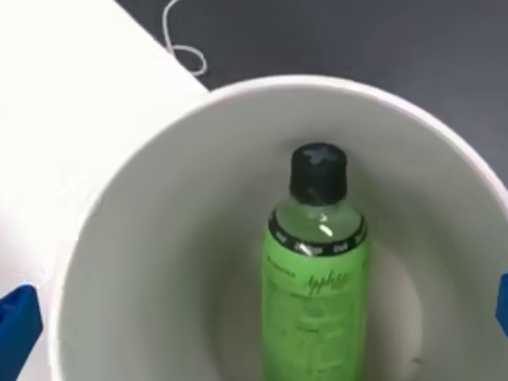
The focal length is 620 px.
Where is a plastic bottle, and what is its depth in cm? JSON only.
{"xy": [316, 256], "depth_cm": 32.8}
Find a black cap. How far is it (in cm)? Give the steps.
Location: (313, 172)
Opposite edges: (318, 142), (318, 205)
Size in pixels = 205 - 142 = 63 px
Physical size ≈ 3.4 cm
Depth = focal length * physical size / size in pixels = 620 * 3.4 / 63 = 33.5 cm
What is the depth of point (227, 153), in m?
0.338
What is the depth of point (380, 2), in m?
1.370
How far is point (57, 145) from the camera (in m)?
0.549
